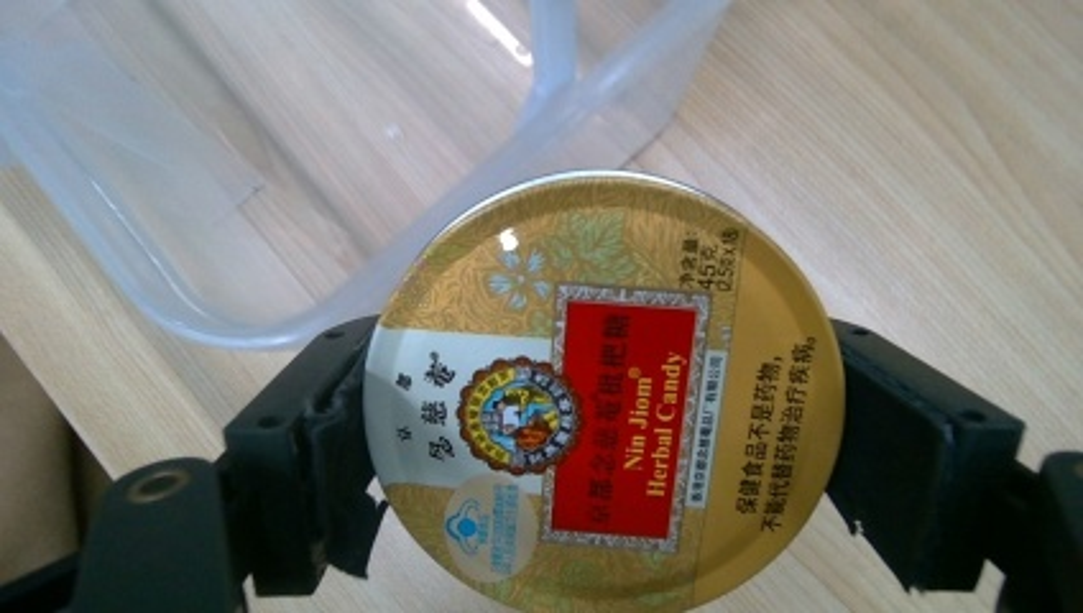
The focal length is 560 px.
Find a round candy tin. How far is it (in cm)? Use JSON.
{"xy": [604, 379], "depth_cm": 6.8}
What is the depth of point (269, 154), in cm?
22.7
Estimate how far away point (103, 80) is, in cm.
23.4
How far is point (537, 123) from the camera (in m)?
0.23
